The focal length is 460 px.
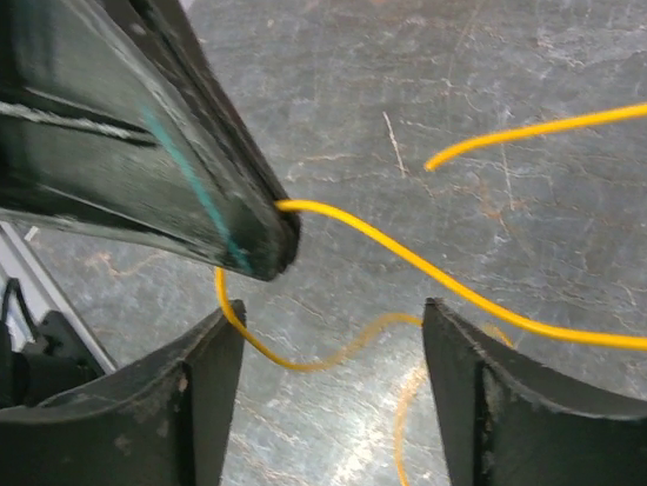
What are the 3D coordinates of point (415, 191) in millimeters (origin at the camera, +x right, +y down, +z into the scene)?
(72, -40, 359)

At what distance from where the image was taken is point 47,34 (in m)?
0.085

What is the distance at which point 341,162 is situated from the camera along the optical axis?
401 millimetres

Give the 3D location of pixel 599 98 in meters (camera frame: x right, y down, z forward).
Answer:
(0.195, -0.102, 0.318)

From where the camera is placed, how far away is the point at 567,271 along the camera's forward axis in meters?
0.290

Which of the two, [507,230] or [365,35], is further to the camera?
[365,35]

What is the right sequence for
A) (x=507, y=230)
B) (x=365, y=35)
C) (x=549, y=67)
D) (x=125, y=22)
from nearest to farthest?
(x=125, y=22) < (x=507, y=230) < (x=549, y=67) < (x=365, y=35)

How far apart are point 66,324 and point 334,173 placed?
1.070 ft

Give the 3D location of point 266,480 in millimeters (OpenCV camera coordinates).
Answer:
(-42, 176, 335)

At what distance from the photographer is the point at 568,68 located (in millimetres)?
336

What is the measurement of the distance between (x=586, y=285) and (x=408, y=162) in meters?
0.160

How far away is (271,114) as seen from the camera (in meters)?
0.459

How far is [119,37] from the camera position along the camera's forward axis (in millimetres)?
82

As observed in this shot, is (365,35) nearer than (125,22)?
No

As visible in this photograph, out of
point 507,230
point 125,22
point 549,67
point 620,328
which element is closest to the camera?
point 125,22

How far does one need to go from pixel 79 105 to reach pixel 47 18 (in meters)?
0.015

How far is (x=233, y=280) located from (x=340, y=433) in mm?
164

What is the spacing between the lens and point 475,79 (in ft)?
1.209

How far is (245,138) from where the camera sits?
0.335 feet

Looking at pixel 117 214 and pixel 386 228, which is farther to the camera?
pixel 386 228

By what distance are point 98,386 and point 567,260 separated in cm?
28.9

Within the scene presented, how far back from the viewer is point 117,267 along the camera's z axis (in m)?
0.487

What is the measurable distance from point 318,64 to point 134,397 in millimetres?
427
